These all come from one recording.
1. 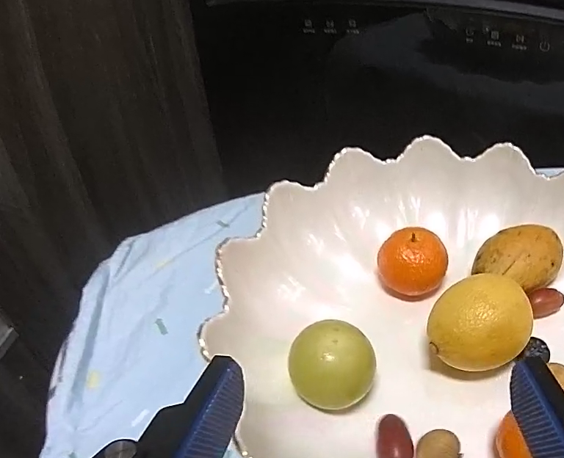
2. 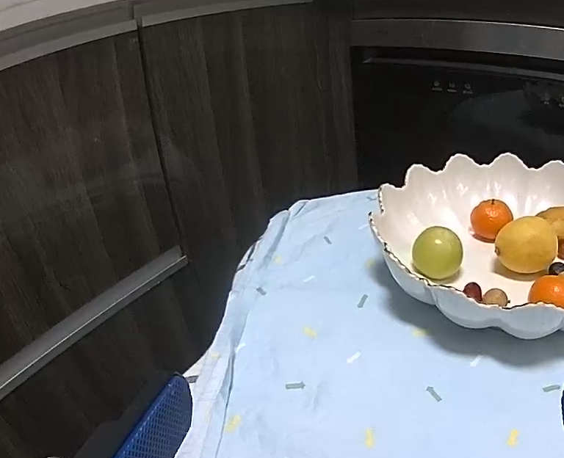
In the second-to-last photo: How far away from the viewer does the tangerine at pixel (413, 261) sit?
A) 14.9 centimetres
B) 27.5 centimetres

B) 27.5 centimetres

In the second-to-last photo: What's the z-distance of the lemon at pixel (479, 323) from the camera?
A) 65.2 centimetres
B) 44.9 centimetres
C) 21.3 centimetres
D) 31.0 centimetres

C) 21.3 centimetres

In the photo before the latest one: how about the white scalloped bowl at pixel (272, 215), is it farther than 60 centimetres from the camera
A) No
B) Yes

A) No

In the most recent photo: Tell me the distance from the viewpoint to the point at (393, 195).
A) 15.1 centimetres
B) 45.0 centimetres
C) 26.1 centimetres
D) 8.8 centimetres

B) 45.0 centimetres

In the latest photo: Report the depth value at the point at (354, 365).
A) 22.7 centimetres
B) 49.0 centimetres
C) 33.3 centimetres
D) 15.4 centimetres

C) 33.3 centimetres

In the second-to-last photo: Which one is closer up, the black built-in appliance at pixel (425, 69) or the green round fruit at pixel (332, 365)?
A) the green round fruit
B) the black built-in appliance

A) the green round fruit

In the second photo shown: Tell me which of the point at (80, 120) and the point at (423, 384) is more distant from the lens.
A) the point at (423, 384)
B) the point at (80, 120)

B) the point at (80, 120)

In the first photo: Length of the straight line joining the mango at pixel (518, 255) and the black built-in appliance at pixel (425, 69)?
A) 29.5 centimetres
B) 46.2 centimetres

A) 29.5 centimetres

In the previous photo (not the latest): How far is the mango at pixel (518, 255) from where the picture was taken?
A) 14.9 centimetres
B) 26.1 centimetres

B) 26.1 centimetres

